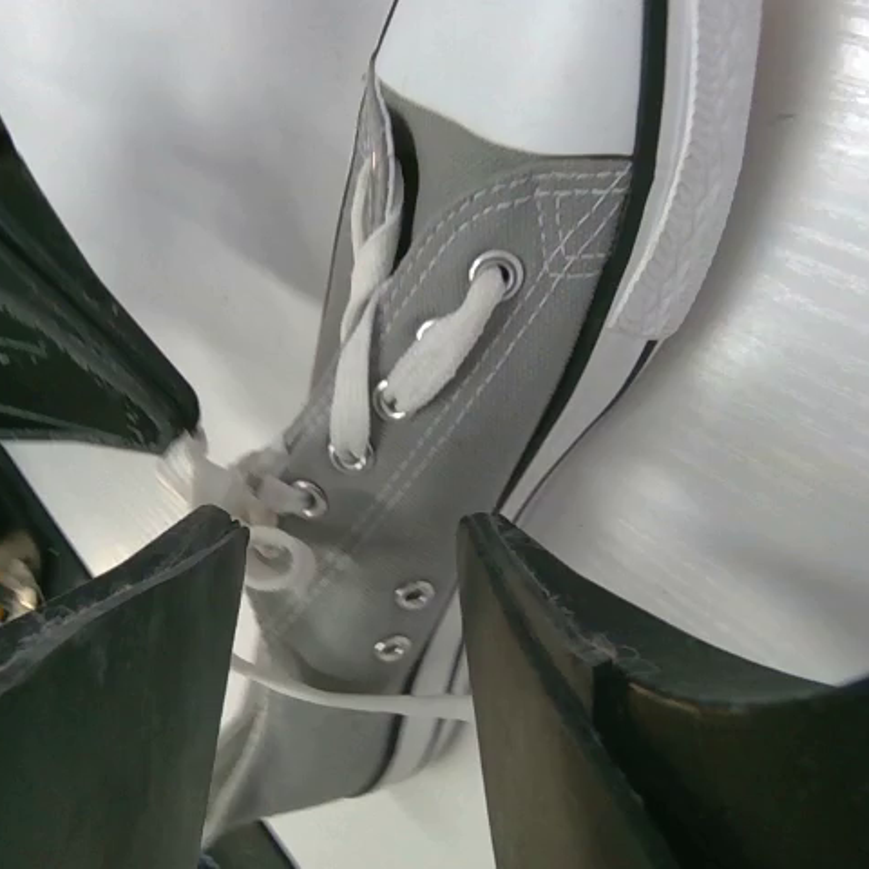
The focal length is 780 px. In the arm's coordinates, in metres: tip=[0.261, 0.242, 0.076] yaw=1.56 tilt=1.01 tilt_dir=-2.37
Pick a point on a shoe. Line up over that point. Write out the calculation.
Shoe: at (549, 140)
Spot straight below the gripper: (439, 499)
Error right in the picture ≈ 0.020 m
Error up in the picture ≈ 0.070 m
Picture right, in the arm's axes = (cos(yaw), sin(yaw)) = (cos(1.56), sin(1.56)) = (0.011, 1.000)
Picture up, in the arm's axes = (-sin(yaw), cos(yaw)) = (-1.000, 0.011)
Move = error right × picture right + error up × picture up = 0.020 × (0.011, 1.000) + 0.070 × (-1.000, 0.011) = (-0.070, 0.021) m
Goal = tip + move = (0.261, 0.242) + (-0.070, 0.021) = (0.191, 0.263) m
Length of the move = √((-0.070)² + 0.021²) = 0.073 m
Lined up already (within 0.02 m)? 0.073 ≥ 0.02, so no
